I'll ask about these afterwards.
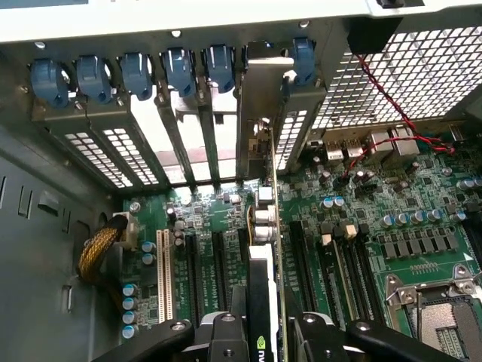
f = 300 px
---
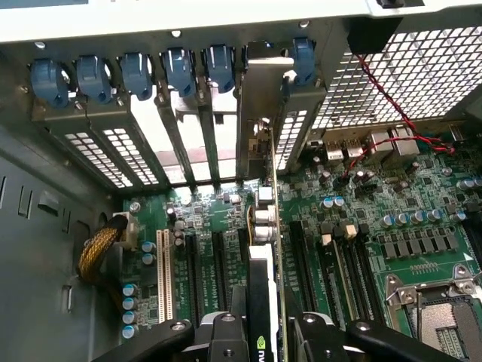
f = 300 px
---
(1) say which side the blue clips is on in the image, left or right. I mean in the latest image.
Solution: Left
